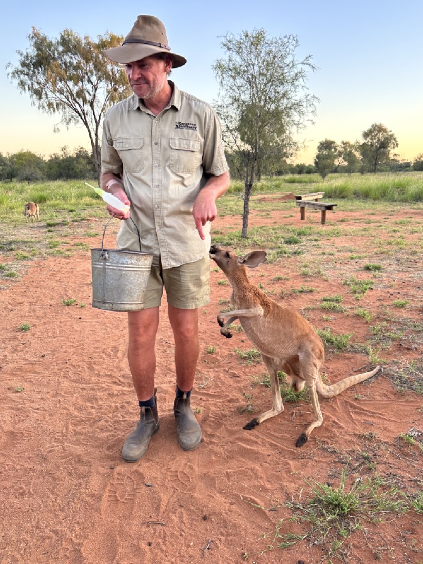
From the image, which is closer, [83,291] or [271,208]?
[83,291]

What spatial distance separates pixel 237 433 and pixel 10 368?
2326 mm

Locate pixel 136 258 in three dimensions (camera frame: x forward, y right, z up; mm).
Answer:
(2205, -395, 124)

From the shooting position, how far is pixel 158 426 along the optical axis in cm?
286

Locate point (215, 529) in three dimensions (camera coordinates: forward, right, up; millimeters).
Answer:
(2101, 20, -1221)

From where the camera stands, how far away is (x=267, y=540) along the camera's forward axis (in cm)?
201

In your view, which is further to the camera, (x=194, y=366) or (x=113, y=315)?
(x=113, y=315)

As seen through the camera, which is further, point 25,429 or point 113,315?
point 113,315

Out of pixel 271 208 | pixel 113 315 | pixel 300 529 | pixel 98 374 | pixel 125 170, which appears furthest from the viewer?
pixel 271 208

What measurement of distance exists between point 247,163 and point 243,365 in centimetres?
747

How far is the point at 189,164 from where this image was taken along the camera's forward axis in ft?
7.96

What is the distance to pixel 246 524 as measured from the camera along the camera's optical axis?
2.11 metres

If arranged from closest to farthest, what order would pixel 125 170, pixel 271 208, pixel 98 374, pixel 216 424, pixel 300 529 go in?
pixel 300 529, pixel 125 170, pixel 216 424, pixel 98 374, pixel 271 208

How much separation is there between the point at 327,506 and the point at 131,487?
3.53 feet

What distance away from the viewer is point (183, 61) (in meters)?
2.39

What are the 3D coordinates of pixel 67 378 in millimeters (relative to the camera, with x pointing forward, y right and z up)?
(3698, -1257, -844)

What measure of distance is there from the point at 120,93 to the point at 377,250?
23.2 m

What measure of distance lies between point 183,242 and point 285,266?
16.3 ft

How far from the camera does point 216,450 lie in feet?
8.79

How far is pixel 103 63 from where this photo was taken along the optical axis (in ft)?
82.1

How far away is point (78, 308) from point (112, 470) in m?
3.30

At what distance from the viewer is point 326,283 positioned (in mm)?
6086

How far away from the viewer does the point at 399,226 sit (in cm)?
1099
